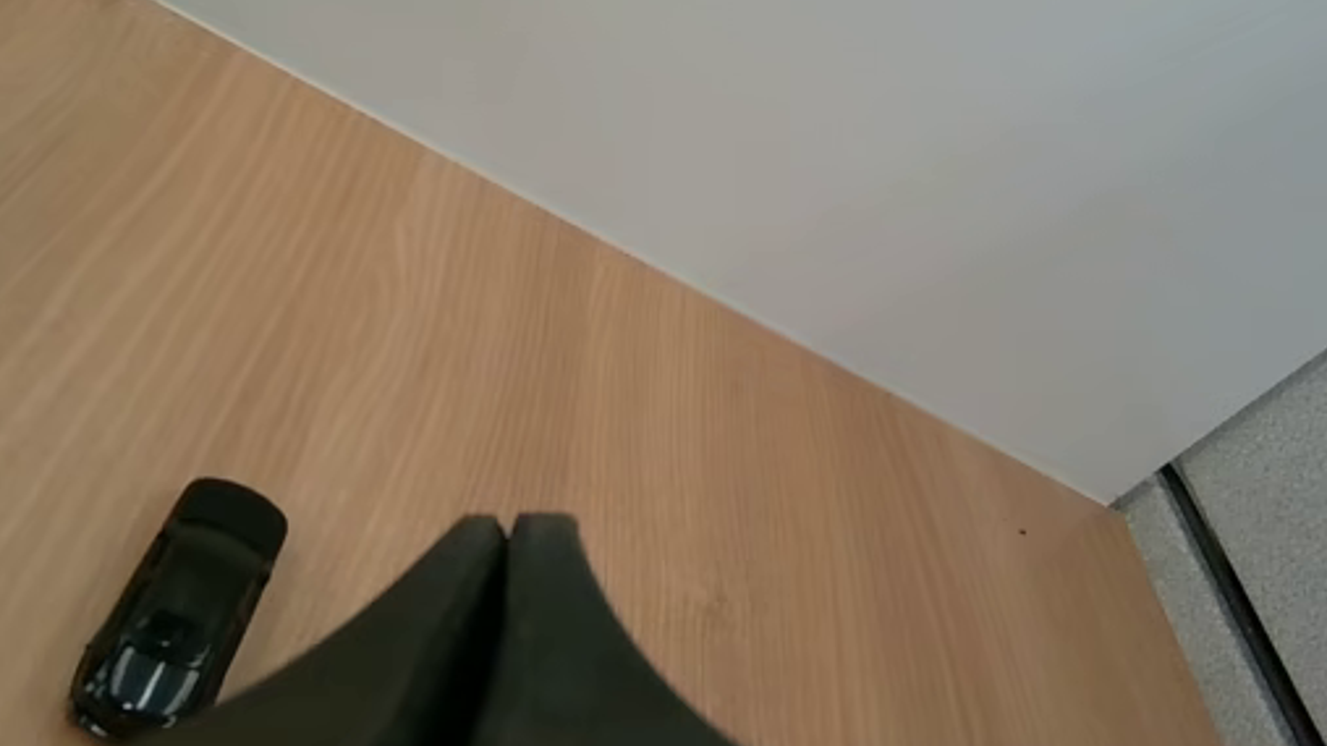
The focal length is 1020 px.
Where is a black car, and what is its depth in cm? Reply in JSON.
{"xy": [155, 666], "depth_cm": 20.8}
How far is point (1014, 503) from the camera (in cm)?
49.2
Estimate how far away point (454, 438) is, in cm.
32.0
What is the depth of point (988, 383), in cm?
49.4
